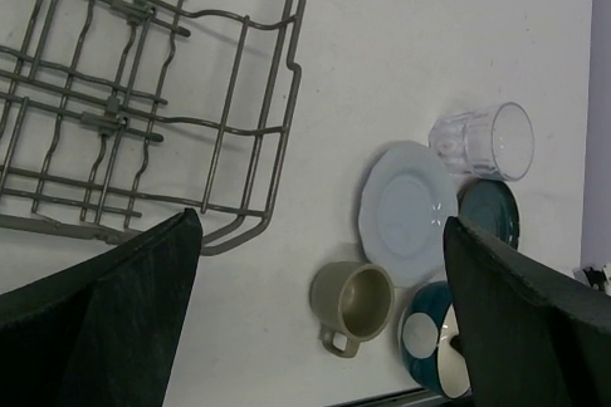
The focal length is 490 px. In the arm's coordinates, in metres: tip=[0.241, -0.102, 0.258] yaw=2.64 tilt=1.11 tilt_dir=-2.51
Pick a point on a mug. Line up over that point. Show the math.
Mug: at (353, 300)
Going straight down, the gripper lands at: (98, 205)
Gap right in the image ≈ 0.229 m
Gap up in the image ≈ -0.090 m
Image right, in the arm's axes = (cos(yaw), sin(yaw)) = (cos(2.64), sin(2.64)) = (-0.877, 0.481)
Image up, in the arm's axes = (-sin(yaw), cos(yaw)) = (-0.481, -0.877)
Move = gap right × image right + gap up × image up = 0.229 × (-0.877, 0.481) + (-0.090) × (-0.481, -0.877) = (-0.158, 0.189) m
Target = tip + move = (0.241, -0.102) + (-0.158, 0.189) = (0.083, 0.087) m
Distance to move = √((-0.158)² + 0.189²) = 0.246 m
Already lined up (within 0.02 m)? 0.246 ≥ 0.02, so no
